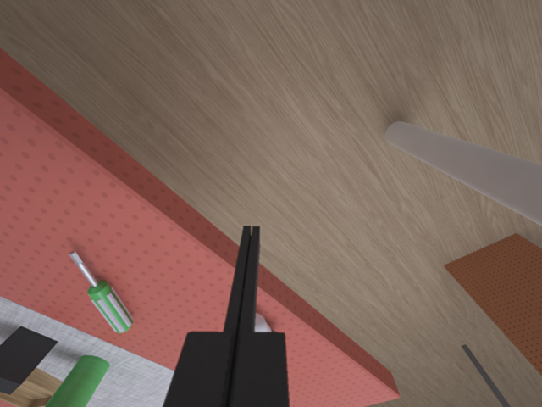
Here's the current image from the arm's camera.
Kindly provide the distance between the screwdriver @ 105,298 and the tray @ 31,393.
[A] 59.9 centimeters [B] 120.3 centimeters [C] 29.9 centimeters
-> [C] 29.9 centimeters
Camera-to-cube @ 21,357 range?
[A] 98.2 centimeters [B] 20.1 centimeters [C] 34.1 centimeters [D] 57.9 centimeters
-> [B] 20.1 centimeters
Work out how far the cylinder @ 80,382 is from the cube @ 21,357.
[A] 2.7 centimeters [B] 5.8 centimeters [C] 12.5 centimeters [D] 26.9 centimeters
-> [B] 5.8 centimeters
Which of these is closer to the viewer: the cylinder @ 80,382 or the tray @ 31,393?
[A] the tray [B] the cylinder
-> [B] the cylinder
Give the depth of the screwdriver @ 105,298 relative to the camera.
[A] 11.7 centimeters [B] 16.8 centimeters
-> [B] 16.8 centimeters
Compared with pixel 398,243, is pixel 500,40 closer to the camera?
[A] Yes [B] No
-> [A] Yes
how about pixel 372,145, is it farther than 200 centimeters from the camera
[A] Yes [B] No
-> [B] No
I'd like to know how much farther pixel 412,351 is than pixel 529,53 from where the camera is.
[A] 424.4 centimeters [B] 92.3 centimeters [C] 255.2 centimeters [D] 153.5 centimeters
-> [B] 92.3 centimeters
